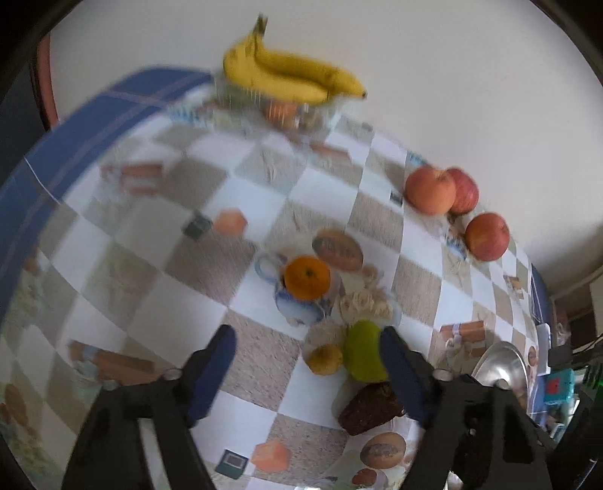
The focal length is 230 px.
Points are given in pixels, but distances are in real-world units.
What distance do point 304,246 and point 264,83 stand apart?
9.03 inches

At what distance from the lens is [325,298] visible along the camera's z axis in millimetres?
205

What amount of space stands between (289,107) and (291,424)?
345 millimetres

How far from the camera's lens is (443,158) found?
35.2cm

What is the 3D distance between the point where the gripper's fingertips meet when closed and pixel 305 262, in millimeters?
63

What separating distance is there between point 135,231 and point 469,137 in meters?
0.513

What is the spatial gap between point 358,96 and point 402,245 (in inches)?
8.14

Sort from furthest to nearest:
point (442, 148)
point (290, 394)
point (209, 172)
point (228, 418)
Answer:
point (442, 148) → point (209, 172) → point (290, 394) → point (228, 418)

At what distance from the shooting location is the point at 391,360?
0.307ft

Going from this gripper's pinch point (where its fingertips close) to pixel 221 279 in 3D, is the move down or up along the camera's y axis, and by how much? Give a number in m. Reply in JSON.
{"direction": "up", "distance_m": 0.023}

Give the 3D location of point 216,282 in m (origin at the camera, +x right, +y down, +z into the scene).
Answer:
(-0.074, 0.015, 0.182)

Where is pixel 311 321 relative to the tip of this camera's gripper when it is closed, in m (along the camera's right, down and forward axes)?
(0.005, 0.013, 0.062)

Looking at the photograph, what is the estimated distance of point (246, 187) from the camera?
0.225 m

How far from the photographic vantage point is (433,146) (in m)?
0.344

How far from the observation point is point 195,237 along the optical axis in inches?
7.48

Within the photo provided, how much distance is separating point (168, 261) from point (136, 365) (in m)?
0.093

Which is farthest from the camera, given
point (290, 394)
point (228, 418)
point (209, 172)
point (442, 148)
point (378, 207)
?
point (442, 148)

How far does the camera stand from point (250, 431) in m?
0.140

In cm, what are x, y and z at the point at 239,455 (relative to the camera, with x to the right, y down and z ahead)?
(-5.1, 14.6, 12.8)

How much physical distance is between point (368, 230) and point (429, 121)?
270 millimetres

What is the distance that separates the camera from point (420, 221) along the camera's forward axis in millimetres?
284

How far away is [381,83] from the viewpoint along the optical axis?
28.6 cm

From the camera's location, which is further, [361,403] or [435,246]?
[435,246]

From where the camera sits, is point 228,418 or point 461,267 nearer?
point 228,418

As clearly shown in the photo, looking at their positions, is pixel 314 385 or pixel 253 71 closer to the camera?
pixel 314 385

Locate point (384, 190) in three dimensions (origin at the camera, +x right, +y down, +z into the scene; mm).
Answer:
(106, -101, 288)

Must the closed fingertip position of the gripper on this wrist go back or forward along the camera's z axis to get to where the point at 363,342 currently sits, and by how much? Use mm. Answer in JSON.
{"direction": "forward", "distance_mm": 35}
